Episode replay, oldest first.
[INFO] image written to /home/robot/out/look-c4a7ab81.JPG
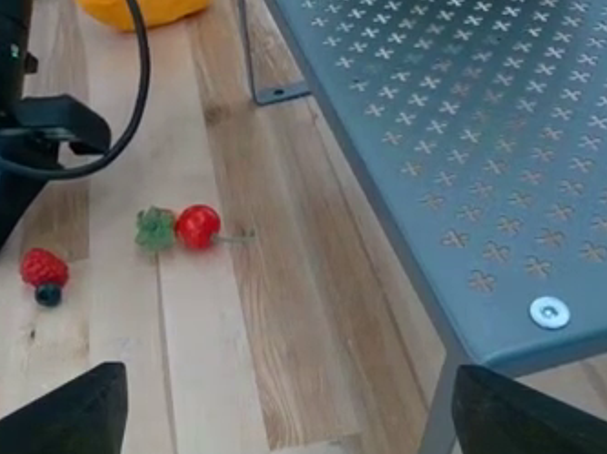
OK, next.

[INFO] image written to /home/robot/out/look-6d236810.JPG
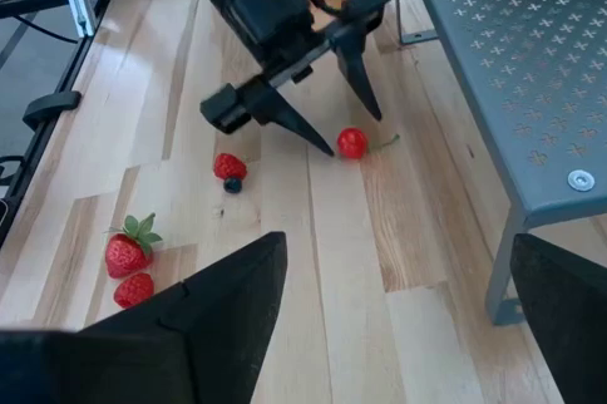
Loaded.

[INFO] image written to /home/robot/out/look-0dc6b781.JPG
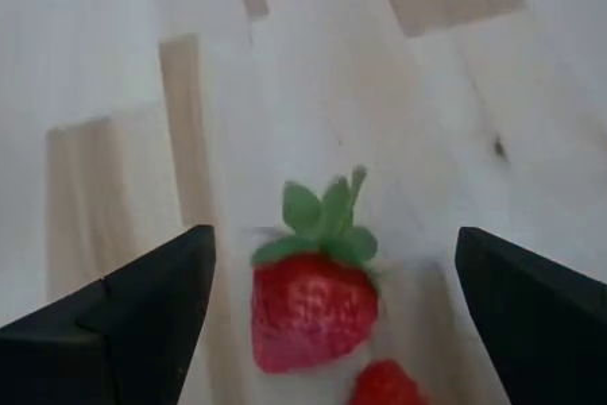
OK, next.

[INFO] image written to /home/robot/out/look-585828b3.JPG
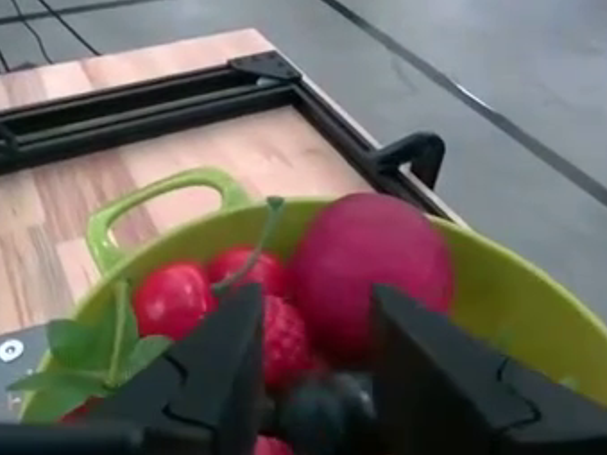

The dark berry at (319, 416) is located 0.036 m from the end effector's fingertips.
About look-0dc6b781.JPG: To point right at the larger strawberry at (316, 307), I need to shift 0.007 m left and 0.007 m down.
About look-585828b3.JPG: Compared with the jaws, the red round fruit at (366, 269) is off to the right.
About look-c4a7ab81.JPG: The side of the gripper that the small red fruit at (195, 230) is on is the left.
